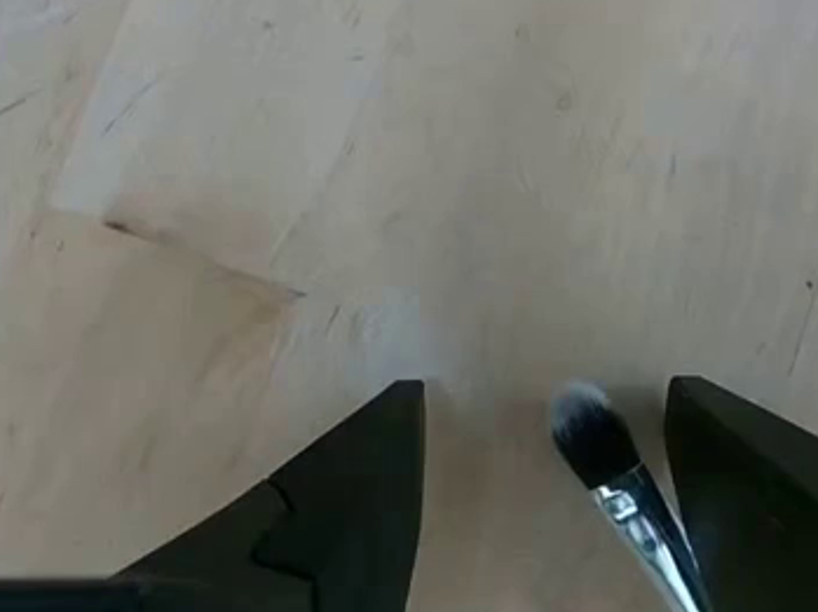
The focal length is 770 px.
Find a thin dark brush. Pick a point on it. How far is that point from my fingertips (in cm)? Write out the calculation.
Where the fingertips would meet: at (566, 419), depth ≈ 10.9 cm
Thin dark brush: at (591, 434), depth ≈ 11.0 cm
Forward = object depth − fingertip depth = 11.0 − 10.9 = 0.1 cm
Right of the fingertips ≈ 0.4 cm
Down from the fingertips ≈ 0.2 cm
Straight-line distance = √(forward² + right² + down²) = √(0.1² + 0.4² + 0.2²) = 0.5 cm
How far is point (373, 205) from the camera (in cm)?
11.7
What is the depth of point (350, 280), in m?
0.115
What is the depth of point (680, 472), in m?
0.100
